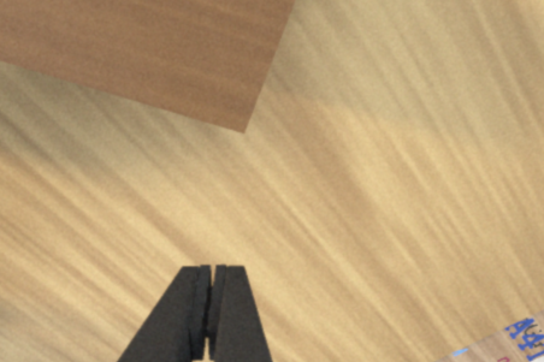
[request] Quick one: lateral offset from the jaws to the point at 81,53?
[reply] Roughly 2.5 centimetres left for the point at 81,53.
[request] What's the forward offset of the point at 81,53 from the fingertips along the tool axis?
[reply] Close to 1.9 centimetres.
